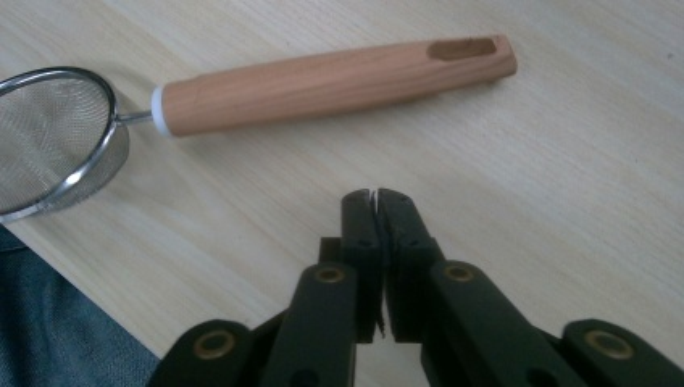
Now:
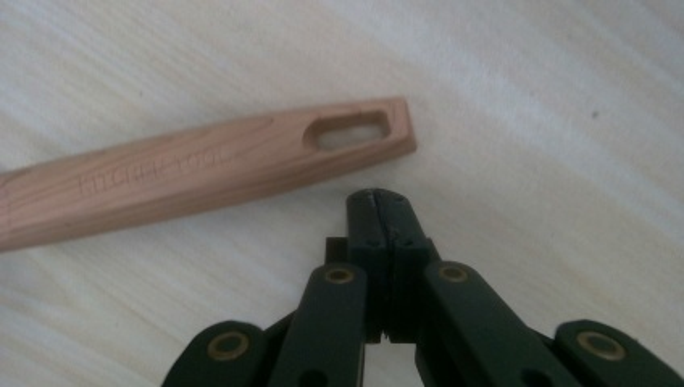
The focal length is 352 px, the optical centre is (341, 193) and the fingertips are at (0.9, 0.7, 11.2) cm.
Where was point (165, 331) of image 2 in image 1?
[281, 244]
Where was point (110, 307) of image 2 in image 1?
[237, 220]
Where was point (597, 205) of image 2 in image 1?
[677, 136]
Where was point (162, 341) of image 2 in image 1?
[277, 253]
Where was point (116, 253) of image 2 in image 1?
[248, 173]
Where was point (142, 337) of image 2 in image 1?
[261, 250]
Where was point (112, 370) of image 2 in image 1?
[230, 280]
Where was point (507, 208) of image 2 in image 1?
[592, 137]
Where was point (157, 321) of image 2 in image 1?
[275, 235]
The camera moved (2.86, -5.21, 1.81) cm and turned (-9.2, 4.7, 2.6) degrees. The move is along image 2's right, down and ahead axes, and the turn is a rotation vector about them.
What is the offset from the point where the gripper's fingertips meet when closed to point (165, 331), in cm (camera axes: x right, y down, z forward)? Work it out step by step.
Same point in image 1: (281, 244)
Lens distortion: small
With the camera's turn undone = (281, 244) rotated by (9.2, -4.7, -2.6) degrees = (253, 191)
Disparity in y = 191 - 331 = -140 px
Pixels from centre = 191 - 193 = -2 px
Depth = (focal length × move down - pixels from centre × move ahead) / disparity = (352 × (-5.21) - (-2) × 1.81) / (-140) = (-1833.92 - (-3.62)) / (-140) = -1830.3 / (-140) = 13.1 cm
Right of the camera = (x - centre x) × depth / focal length = (165 - 341) × 13.1 / 352 = -6.5 cm
Down from the camera = (y - centre y) × depth / focal length = (331 - 193) × 13.1 / 352 = 5.1 cm
From the fingertips = (right, down, depth) - fingertips = (-6.5, 5.1, 13.1) - (0.9, 0.7, 11.2) = (-7.4, 4.4, 1.9) cm
Is that point where the fingertips would close? no
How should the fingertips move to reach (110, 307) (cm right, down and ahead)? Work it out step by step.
Same point in image 1: (237, 220)
Lens distortion: small
With the camera's turn undone = (237, 220) rotated by (9.2, -4.7, -2.6) degrees = (205, 169)
Disparity in y = 169 - 307 = -138 px
Pixels from centre = 169 - 193 = -24 px
Depth = (focal length × move down - pixels from centre × move ahead) / disparity = (352 × (-5.21) - (-24) × 1.81) / (-138) = (-1833.92 - (-43.44)) / (-138) = -1790.48 / (-138) = 13.0 cm
Right of the camera = (x - centre x) × depth / focal length = (110 - 341) × 13.0 / 352 = -8.5 cm
Down from the camera = (y - centre y) × depth / focal length = (307 - 193) × 13.0 / 352 = 4.2 cm
From the fingertips = (right, down, depth) - fingertips = (-8.5, 4.2, 13.0) - (0.9, 0.7, 11.2) = (-9.4, 3.5, 1.8) cm
Is that point where the fingertips would close? no
